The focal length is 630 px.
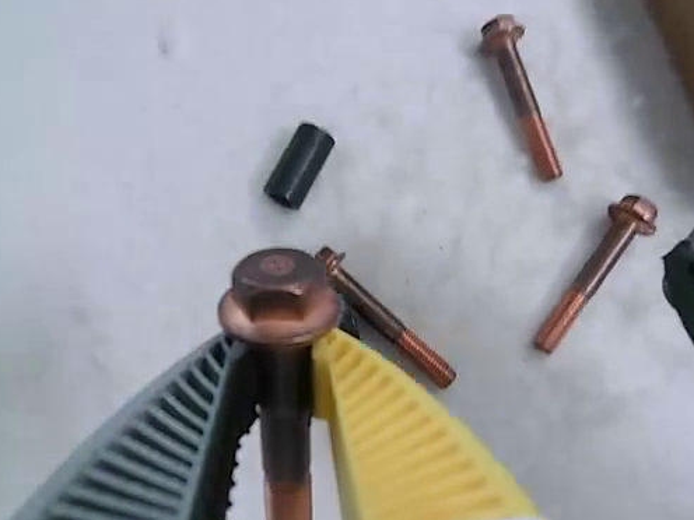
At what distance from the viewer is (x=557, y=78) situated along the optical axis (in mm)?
289

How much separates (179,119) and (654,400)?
0.778ft

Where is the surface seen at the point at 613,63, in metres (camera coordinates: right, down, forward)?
(0.120, -0.089, 0.290)

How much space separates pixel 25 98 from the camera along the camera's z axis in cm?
30.2

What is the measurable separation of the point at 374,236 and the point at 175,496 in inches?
7.89

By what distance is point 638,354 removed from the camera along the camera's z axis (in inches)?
10.28

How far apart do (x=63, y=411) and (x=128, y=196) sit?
9.8 centimetres

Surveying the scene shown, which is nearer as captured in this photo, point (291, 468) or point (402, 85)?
point (291, 468)

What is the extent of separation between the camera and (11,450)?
10.34 inches

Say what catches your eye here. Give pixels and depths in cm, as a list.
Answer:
- copper bolt (274,421): 12.4 cm
- table (427,112): 29.0 cm
- loose black sleeve (298,162): 27.3 cm

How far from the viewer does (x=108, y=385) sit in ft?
0.878

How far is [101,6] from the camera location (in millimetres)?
311

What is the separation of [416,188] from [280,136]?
67 mm

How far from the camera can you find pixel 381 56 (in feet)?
0.975

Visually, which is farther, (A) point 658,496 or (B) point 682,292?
(A) point 658,496

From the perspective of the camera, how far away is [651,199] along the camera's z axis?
0.275 meters

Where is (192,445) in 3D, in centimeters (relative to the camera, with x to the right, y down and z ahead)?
(-2.3, 2.8, 9.4)
